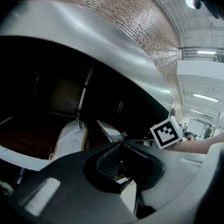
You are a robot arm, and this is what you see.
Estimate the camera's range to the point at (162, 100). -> Roughly 20.6 centimeters
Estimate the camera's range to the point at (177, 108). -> Roughly 215.9 centimeters
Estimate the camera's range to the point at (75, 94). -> Roughly 43.0 centimeters
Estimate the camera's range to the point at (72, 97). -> Roughly 43.0 centimeters
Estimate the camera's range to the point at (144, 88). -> Roughly 14.0 centimeters
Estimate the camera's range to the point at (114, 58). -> Roughly 8.8 centimeters
